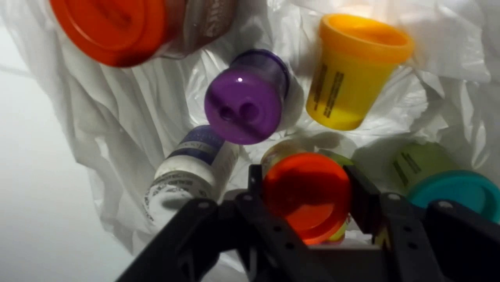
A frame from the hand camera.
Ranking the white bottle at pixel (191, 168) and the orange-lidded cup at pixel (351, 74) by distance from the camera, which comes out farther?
The white bottle.
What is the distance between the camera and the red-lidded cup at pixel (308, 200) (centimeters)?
15.3 cm.
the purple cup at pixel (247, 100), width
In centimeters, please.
4.4 cm.
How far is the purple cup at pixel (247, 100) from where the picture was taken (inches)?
6.1 in.
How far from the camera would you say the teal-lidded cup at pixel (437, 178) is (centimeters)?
16.4 cm.
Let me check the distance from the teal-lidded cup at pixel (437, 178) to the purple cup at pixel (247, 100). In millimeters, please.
117 mm.
